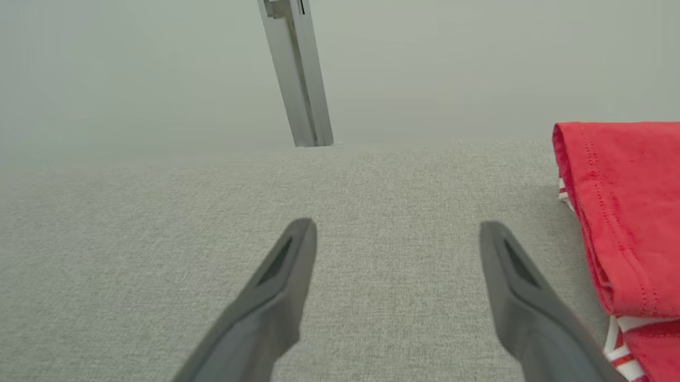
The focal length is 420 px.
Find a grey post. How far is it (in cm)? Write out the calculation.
Position in the image: (283, 23)
Edge pixels: (263, 25), (313, 15)
Size in the image = sqrt((313 - 263)^2 + (25 - 15)^2) = 51 px
Real size ≈ 8.3 cm
Depth = focal length * real size / size in the image = 420 * 8.3 / 51 = 68.4 cm
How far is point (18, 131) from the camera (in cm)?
80.8
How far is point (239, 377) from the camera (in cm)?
6.9
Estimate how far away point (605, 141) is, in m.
0.26
